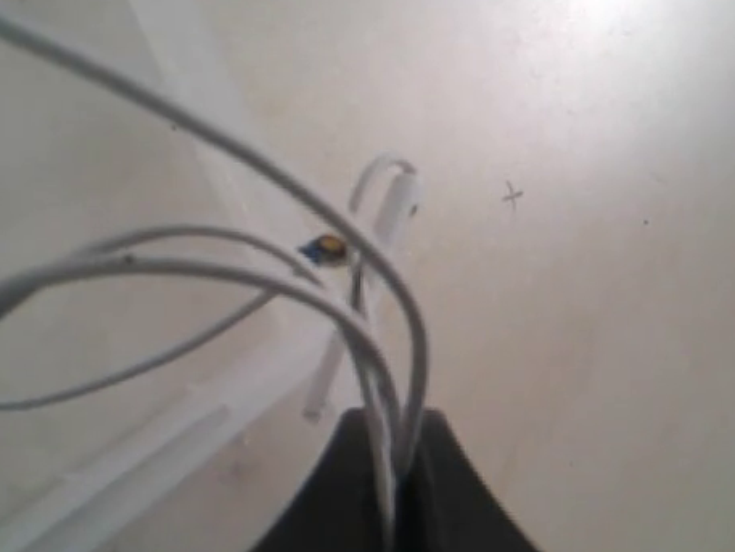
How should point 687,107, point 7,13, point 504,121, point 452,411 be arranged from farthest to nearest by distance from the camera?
point 687,107 → point 504,121 → point 452,411 → point 7,13

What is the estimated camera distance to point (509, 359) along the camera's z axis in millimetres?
207

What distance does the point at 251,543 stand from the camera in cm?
15.0

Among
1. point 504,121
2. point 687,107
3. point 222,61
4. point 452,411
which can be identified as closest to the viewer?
point 222,61

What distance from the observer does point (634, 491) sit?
235mm

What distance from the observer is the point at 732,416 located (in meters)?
0.281

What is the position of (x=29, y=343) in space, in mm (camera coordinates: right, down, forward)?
(-54, 11, 130)

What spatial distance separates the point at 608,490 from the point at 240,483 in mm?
122

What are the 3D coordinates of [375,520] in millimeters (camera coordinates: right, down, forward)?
(1, 26, 85)

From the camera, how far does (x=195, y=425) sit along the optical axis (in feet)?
0.482

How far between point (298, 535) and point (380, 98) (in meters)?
0.130

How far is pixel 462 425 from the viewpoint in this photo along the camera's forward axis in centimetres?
19.2

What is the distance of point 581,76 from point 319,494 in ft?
0.647

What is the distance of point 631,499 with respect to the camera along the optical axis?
23.3cm

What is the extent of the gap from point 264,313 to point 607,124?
0.489 feet

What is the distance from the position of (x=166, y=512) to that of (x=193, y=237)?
0.165ft

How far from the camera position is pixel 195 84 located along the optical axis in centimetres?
15.8

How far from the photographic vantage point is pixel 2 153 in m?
0.132

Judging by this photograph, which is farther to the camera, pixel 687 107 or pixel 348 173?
pixel 687 107

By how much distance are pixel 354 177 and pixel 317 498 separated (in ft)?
0.341

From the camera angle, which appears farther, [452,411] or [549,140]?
[549,140]

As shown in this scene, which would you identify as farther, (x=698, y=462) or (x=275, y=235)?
(x=698, y=462)

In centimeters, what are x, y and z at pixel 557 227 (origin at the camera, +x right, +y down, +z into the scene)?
(5.5, -1.4, 22.9)
